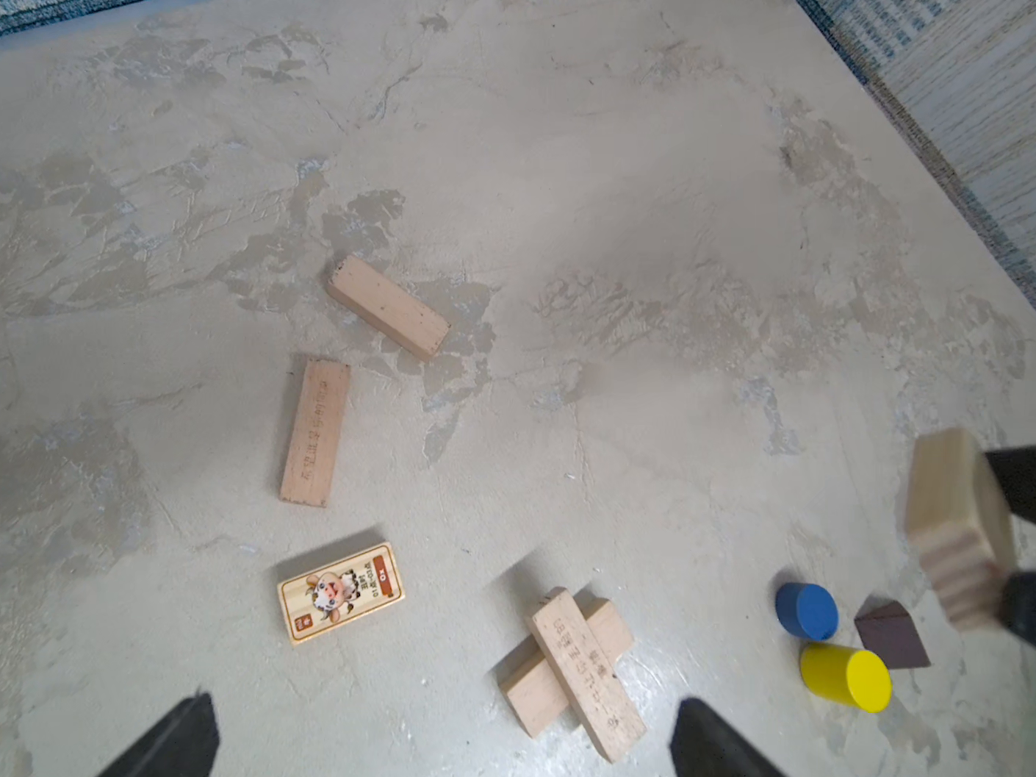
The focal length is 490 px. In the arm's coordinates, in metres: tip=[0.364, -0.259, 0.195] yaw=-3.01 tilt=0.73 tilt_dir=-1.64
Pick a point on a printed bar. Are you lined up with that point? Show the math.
Printed bar: at (339, 592)
Spot straight below the gripper: (380, 582)
Offset right in the picture ≈ -0.021 m
Offset up in the picture ≈ -0.004 m
Picture right, in the arm's axes = (cos(yaw), sin(yaw)) = (cos(-3.01), sin(-3.01)) = (-0.991, -0.131)
Picture up, in the arm's axes = (-sin(yaw), cos(yaw)) = (0.131, -0.991)
Move = offset right * picture right + offset up * picture up = -0.021 * (-0.991, -0.131) + (-0.004) * (0.131, -0.991) = (0.020, 0.007) m
Goal = tip + move = (0.364, -0.259) + (0.020, 0.007) = (0.384, -0.252) m
Distance to move = sqrt(0.020^2 + 0.007^2) = 0.021 m
Lined up (within 0.02 m)? 0.021 >= 0.02, so no
